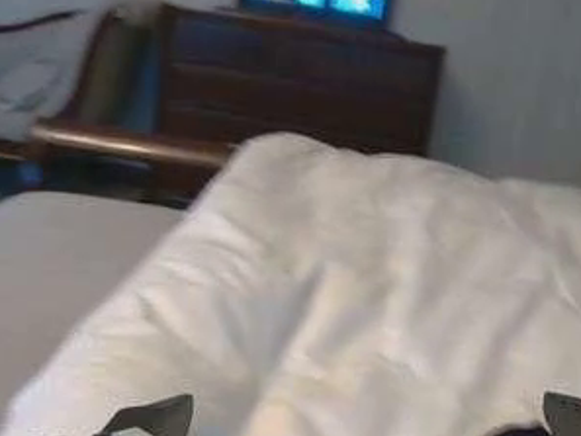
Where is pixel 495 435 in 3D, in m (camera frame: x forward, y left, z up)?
(0.504, -0.136, -0.144)

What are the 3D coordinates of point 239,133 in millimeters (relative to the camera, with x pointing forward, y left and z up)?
(3253, 211, 351)

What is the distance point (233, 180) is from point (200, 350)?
0.647m

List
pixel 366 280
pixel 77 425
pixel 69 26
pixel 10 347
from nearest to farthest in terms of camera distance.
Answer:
pixel 77 425
pixel 366 280
pixel 10 347
pixel 69 26

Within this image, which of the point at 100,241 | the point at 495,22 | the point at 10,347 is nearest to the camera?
the point at 10,347

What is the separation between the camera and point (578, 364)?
2.298 ft

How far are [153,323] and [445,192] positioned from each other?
86.0 cm

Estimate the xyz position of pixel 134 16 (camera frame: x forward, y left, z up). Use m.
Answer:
(2.948, 0.587, 0.758)

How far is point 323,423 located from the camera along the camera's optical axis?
55.6 cm

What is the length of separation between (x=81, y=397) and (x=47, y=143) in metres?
1.421

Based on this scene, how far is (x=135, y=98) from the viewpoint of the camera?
353.5 cm

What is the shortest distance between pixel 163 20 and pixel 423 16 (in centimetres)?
119.9

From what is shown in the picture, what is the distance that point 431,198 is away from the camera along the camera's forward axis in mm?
1295

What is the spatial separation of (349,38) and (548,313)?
2.453m

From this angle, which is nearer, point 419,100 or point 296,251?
point 296,251

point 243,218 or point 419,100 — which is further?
point 419,100

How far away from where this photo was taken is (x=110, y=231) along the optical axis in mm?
1496

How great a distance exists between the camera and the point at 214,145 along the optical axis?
1822mm

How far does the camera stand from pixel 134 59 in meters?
3.305

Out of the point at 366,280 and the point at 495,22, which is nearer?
the point at 366,280

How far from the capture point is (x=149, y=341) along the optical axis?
563 mm

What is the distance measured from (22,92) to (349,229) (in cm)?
239.3

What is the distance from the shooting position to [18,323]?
1.045 m
